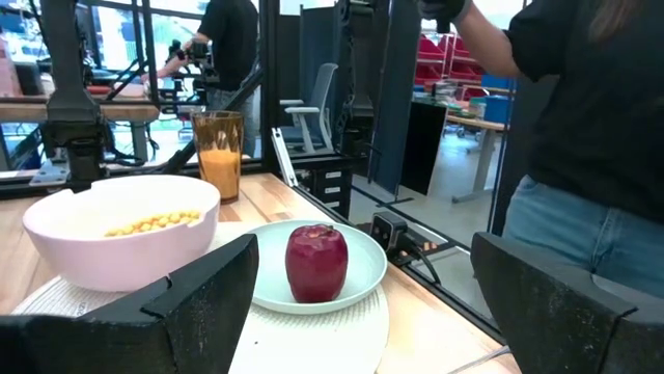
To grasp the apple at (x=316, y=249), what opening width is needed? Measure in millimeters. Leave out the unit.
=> 62
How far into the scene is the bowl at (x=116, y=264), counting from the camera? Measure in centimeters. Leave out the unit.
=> 31.2
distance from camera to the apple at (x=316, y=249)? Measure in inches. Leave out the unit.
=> 12.8
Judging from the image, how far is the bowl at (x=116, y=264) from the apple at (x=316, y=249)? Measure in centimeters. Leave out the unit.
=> 18.8
